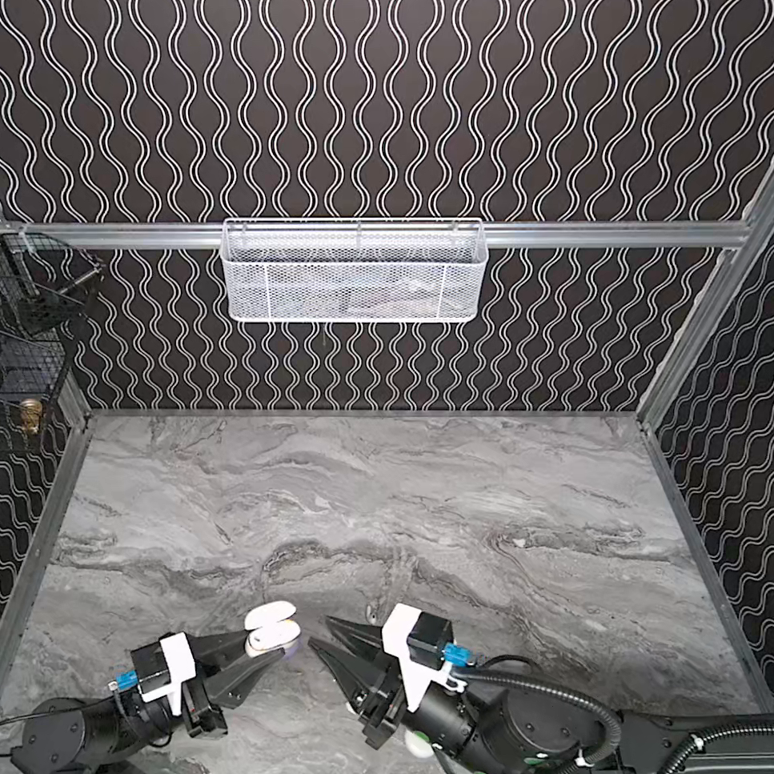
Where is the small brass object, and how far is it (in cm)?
(31, 408), 83.4 cm
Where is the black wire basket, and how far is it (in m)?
(8, 326), 1.018 m
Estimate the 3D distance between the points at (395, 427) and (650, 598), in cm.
54.5
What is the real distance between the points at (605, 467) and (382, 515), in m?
0.45
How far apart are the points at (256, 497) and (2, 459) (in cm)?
42.9
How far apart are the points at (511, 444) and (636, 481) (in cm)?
23.7
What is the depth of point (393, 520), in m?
1.06
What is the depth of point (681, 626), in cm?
94.0
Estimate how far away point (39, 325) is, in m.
0.94
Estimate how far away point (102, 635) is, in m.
0.94
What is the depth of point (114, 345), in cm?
114.2
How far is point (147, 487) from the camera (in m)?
1.12
